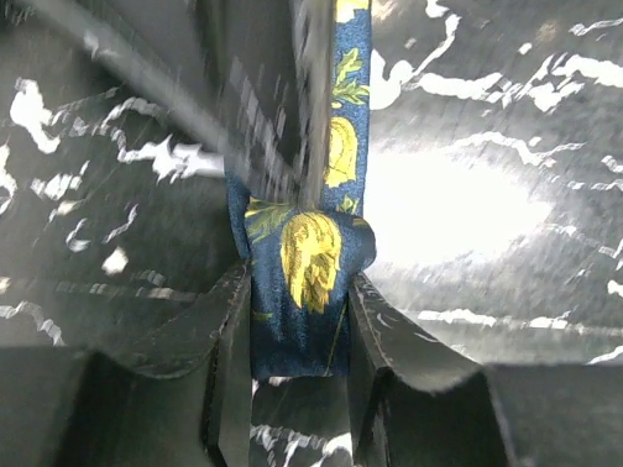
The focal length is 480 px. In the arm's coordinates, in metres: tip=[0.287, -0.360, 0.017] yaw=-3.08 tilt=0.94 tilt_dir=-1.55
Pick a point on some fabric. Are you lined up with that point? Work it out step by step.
Fabric: pixel (307, 255)
Going straight down, the gripper lands at: (304, 275)
Offset right in the picture ≈ -0.002 m
Offset up in the picture ≈ 0.007 m
Picture right, in the arm's axes = (cos(yaw), sin(yaw)) = (cos(-3.08), sin(-3.08)) = (-0.998, -0.062)
Picture up, in the arm's axes = (-sin(yaw), cos(yaw)) = (0.062, -0.998)
Move = offset right × picture right + offset up × picture up = -0.002 × (-0.998, -0.062) + 0.007 × (0.062, -0.998) = (0.002, -0.007) m
Target = tip + move = (0.287, -0.360) + (0.002, -0.007) = (0.289, -0.367) m
Length of the move = √(0.002² + (-0.007)²) = 0.007 m
Lined up (within 0.02 m)? 0.007 < 0.02, so yes
